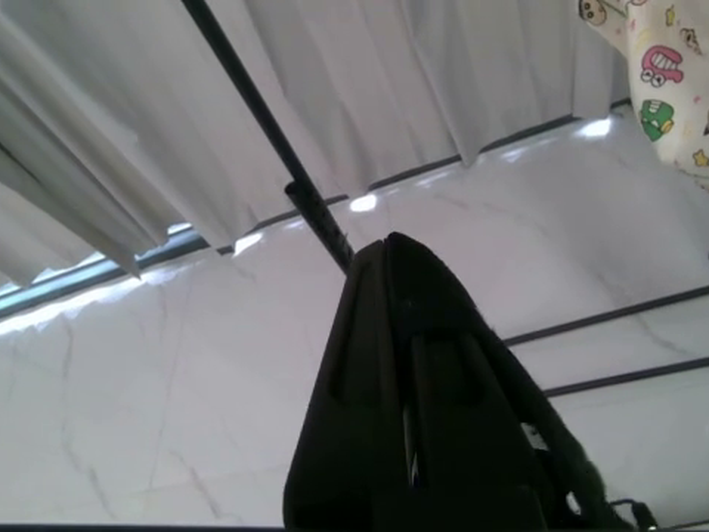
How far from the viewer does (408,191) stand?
1.656 meters

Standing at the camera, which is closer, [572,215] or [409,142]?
[572,215]

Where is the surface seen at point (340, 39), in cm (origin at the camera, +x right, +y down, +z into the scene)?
(-4.1, -64.1, 135.4)

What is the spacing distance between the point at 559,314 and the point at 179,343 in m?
1.212

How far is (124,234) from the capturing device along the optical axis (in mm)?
1812

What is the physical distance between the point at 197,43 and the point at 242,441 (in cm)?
110.2

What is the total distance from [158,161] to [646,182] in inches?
56.96

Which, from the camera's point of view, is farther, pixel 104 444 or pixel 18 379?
pixel 18 379

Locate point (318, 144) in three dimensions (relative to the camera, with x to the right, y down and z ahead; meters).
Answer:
(-0.118, -0.395, 1.556)

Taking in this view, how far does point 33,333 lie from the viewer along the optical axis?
199.3 centimetres

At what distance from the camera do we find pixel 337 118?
1.530 m

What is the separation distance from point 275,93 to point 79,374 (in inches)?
49.53

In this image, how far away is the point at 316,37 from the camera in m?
1.345

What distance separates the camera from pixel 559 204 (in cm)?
139.8

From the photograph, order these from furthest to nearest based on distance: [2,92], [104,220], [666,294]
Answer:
1. [104,220]
2. [2,92]
3. [666,294]

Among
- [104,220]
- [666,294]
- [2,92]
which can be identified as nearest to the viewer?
[666,294]

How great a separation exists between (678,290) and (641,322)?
12.4cm

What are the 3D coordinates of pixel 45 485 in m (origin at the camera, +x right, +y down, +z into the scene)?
(-0.971, 0.688, 1.473)

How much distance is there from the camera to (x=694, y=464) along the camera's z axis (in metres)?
0.918

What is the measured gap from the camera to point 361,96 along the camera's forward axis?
1.486 m

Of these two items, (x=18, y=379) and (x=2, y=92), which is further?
(x=18, y=379)

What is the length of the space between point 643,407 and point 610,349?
14.3 cm

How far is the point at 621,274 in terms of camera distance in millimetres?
1210
